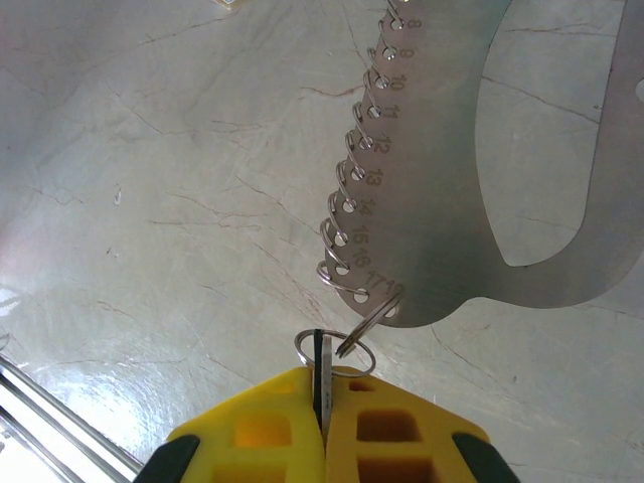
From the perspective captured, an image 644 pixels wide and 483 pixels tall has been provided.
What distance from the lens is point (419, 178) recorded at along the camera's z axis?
0.132 m

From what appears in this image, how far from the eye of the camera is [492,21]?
0.431ft

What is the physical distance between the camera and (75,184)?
0.260 meters

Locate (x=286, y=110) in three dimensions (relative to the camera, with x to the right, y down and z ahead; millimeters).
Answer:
(-14, -59, 176)

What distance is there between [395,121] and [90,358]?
256 millimetres

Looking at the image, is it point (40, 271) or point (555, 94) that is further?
point (40, 271)

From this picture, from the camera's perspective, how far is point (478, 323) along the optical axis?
0.143 m

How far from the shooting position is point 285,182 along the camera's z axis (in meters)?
0.179

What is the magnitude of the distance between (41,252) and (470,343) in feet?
0.978

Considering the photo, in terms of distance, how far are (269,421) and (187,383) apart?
0.170 m

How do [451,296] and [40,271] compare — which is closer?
[451,296]

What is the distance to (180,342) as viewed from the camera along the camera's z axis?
0.222 m

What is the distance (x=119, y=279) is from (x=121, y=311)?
0.020 m

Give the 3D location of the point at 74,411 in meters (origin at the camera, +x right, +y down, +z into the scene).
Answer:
(-0.176, 0.122, 0.284)

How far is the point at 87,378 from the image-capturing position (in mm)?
273

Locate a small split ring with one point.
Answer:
(336, 349)

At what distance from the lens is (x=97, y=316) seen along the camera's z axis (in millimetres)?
260

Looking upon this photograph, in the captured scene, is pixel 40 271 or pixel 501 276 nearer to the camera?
pixel 501 276
